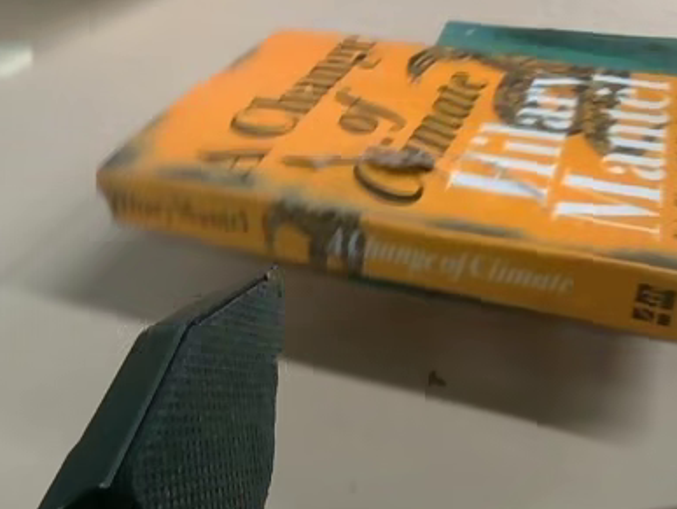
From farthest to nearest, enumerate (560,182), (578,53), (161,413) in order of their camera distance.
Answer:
(578,53) → (560,182) → (161,413)

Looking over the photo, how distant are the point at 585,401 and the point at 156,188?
0.566 feet

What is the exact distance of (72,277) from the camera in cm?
28.0

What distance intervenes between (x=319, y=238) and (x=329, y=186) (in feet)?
0.063

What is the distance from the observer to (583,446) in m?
0.234

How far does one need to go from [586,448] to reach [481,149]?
11.3 centimetres

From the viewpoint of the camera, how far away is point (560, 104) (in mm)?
273

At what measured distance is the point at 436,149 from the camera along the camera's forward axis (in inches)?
9.93

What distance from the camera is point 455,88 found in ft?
0.948

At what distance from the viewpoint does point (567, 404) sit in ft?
0.809

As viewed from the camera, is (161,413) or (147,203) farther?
(147,203)

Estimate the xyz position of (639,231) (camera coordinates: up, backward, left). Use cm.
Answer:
(0.7, -20.7, -9.4)

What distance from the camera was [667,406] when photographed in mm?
247

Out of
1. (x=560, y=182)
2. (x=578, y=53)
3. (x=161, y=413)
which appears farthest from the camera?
(x=578, y=53)

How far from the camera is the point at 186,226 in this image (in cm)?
25.4

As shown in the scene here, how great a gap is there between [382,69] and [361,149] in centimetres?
6.9

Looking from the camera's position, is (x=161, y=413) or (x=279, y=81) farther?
(x=279, y=81)

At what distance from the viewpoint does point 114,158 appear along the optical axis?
0.265m

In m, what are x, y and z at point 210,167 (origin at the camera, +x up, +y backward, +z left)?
(0.032, -0.253, 0.045)

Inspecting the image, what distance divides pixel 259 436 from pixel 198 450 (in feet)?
0.056

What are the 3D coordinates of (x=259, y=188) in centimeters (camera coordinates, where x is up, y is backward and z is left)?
(2.3, -24.0, 2.6)

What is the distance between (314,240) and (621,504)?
13.3cm
